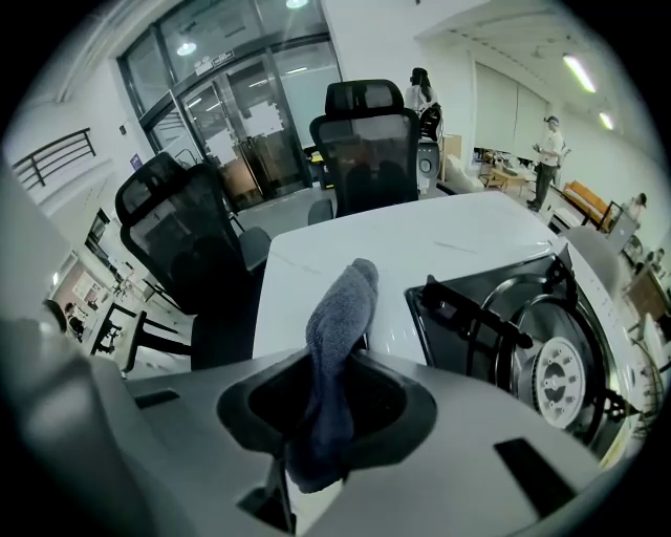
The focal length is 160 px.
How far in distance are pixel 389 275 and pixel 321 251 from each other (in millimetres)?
133

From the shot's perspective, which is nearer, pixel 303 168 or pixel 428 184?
pixel 428 184

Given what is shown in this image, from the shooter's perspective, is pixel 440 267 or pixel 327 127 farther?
pixel 327 127

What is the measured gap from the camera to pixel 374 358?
8.8 centimetres

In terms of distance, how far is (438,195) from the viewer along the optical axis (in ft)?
5.873

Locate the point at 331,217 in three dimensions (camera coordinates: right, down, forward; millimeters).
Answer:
(0, -173, 482)

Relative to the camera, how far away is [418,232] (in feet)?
0.899

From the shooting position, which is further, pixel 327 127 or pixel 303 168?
pixel 303 168

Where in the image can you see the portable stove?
(524, 336)

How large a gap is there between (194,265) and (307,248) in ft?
2.017

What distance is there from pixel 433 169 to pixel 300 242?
7.011 feet

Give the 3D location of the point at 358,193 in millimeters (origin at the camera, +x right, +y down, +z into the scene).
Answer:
(131, -397, 738)

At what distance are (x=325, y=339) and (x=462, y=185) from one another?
307.6 centimetres

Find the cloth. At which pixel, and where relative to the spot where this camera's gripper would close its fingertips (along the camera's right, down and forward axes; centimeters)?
(341,315), offset (1.3, -2.6, -0.6)

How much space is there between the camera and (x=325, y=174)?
234.6 cm

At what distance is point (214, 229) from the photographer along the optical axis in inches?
22.21

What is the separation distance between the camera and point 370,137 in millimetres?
579

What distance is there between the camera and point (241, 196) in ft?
8.662

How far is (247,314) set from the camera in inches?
23.51
